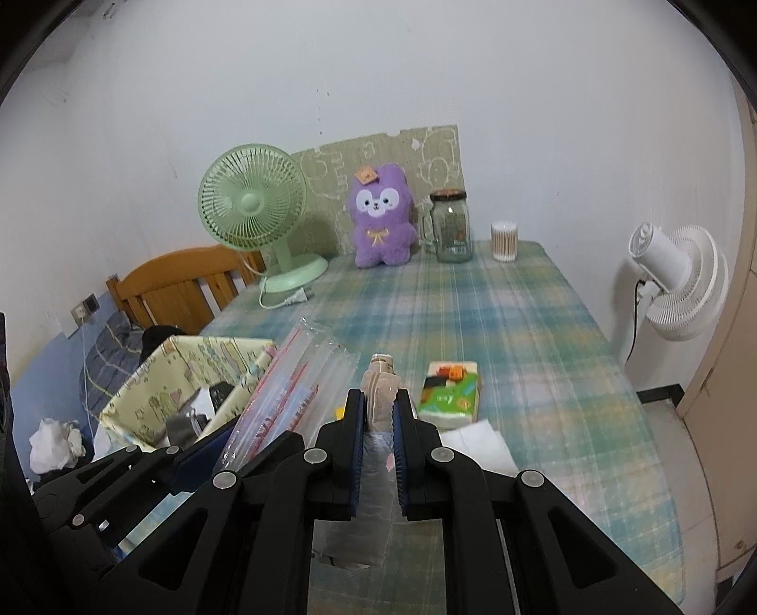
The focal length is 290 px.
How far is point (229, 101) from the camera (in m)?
0.507
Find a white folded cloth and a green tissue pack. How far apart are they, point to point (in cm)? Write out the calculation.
White folded cloth: at (478, 440), depth ≈ 22.0 cm
Green tissue pack: at (450, 393), depth ≈ 26.6 cm
Difference in the image plane ≈ 3.5 cm
Depth difference = 26.6 − 22.0 = 4.6 cm
Straight-line distance = √(difference in the image plane² + depth difference²) = √(3.5² + 4.6²) = 5.8 cm
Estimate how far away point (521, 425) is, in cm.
24.2
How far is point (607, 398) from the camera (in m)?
0.231
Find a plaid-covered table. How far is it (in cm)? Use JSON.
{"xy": [521, 331], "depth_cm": 35.3}
